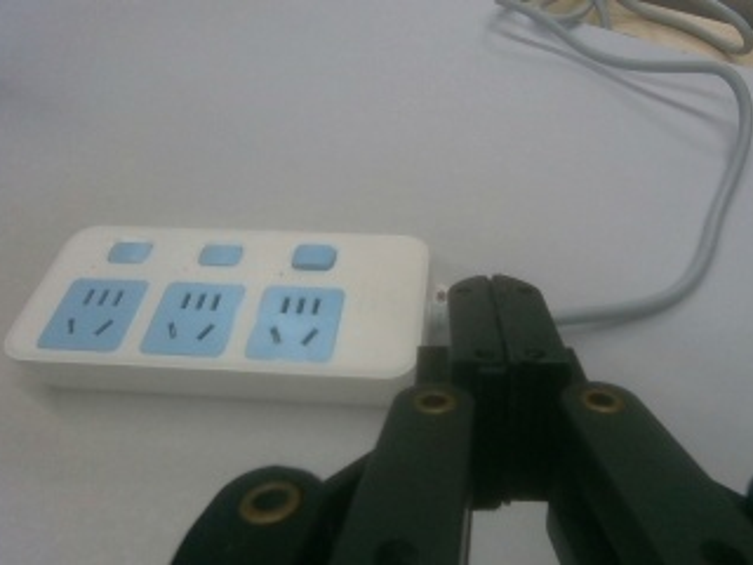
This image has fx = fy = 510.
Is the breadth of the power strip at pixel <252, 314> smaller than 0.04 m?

Nope

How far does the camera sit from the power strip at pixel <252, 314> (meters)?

0.207 m

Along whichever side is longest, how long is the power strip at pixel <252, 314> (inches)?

6.5 in

